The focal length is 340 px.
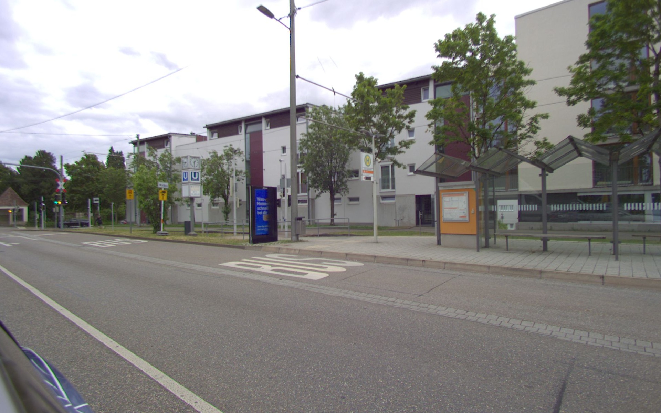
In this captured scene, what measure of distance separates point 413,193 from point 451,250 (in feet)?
54.2

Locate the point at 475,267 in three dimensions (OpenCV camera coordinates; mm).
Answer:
(3415, 1369, 7832)

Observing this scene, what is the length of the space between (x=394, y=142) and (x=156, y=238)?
18135 millimetres

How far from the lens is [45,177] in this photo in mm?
58081

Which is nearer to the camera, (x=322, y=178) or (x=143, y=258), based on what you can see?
(x=143, y=258)

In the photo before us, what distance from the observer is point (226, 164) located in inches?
1466

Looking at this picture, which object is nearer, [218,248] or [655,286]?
[655,286]

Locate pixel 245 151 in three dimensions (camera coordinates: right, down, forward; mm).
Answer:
(-8366, -5453, 35869)

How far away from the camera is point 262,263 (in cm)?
1031

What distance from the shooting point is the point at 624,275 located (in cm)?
631

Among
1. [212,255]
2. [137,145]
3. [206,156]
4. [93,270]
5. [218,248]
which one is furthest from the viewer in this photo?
[137,145]

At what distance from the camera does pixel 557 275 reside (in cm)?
681

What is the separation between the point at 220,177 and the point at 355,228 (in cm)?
1515

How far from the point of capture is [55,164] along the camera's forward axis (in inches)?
2324

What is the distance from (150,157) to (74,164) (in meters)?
17.7

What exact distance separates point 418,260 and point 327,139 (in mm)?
19140

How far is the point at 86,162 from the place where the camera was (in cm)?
4921

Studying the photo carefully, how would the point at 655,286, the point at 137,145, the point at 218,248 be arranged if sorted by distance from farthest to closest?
the point at 137,145 → the point at 218,248 → the point at 655,286

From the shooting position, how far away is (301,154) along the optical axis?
32.2 metres

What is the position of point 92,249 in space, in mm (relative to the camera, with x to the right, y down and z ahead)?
(-11431, 2104, 16872)

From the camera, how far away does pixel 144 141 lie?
1759 inches

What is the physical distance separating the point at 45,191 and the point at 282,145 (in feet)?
158

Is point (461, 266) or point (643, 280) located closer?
point (643, 280)
